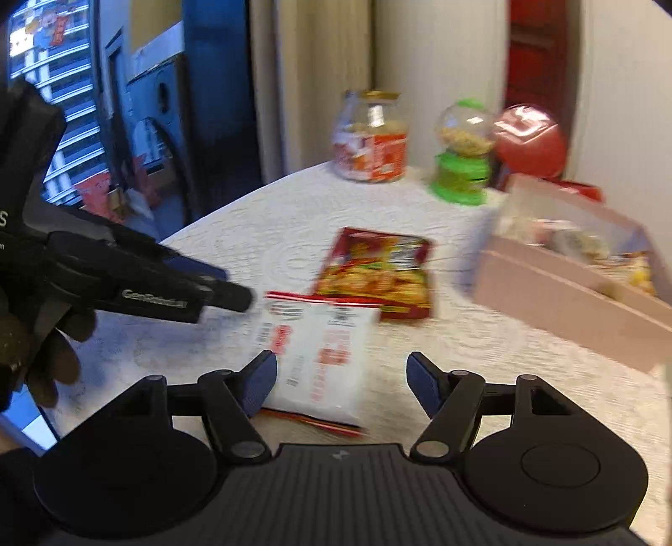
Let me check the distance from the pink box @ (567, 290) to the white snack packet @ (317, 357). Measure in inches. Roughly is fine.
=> I'd say 8 inches.
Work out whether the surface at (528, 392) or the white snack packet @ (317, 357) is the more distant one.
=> That would be the white snack packet @ (317, 357).
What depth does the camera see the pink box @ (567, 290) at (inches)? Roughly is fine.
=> About 8 inches from the camera.
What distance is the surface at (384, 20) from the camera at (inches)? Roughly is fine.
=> 23 inches from the camera.
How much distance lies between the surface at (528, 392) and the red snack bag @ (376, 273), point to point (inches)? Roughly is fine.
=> Close to 8 inches.
